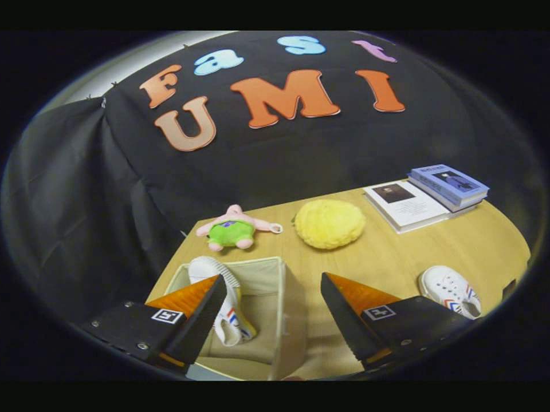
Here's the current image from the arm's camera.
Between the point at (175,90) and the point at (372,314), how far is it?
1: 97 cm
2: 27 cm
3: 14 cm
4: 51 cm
1
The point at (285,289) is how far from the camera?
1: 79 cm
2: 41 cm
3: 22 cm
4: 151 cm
3
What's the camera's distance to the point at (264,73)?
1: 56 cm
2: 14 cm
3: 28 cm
1
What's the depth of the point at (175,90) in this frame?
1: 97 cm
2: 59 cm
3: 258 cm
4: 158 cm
2
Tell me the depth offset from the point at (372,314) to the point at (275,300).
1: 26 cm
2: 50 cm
1
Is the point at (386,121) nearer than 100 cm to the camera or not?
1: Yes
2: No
1
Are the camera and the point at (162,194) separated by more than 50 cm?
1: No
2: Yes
2
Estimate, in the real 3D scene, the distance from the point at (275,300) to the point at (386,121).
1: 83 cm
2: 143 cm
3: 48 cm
1
